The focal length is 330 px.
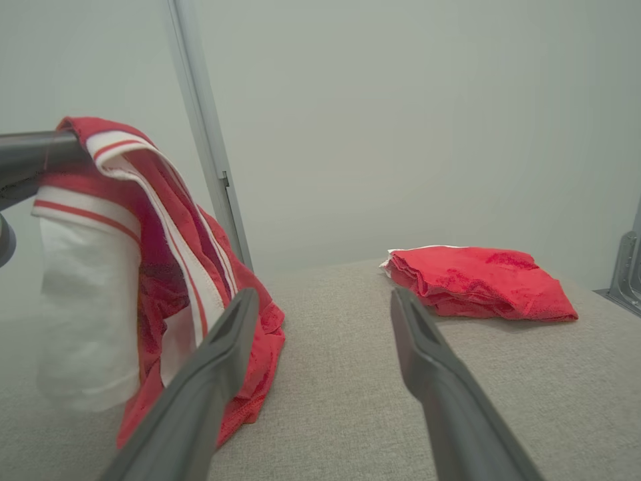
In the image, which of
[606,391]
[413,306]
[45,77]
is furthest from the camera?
[45,77]

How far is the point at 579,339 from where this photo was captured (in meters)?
0.291

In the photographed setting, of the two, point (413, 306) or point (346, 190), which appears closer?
point (413, 306)

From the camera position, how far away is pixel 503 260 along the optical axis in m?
0.386

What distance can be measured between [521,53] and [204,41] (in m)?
0.634

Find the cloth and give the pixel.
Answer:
(157, 221)

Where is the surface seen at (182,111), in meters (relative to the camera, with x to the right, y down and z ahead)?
(-0.289, -0.269, 0.709)

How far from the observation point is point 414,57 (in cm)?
69.1

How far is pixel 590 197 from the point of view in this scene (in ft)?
2.585

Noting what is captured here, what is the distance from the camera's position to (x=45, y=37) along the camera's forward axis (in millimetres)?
645

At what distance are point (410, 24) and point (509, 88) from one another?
0.804 ft

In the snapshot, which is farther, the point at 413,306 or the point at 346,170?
the point at 346,170

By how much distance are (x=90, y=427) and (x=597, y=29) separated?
103.7 centimetres

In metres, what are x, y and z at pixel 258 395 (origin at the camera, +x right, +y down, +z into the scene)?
(-0.050, 0.124, 0.254)

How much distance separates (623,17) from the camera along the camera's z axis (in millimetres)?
669

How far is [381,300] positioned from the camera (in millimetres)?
386

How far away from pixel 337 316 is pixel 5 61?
2.745 feet

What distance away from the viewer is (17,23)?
63.2 centimetres
